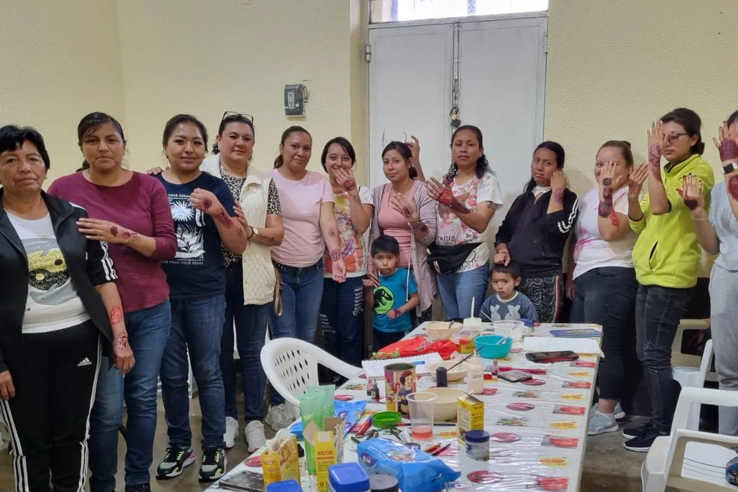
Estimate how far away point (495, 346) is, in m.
2.383
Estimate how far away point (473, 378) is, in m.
2.045
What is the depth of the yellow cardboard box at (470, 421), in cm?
160.2
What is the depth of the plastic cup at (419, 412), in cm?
172.0
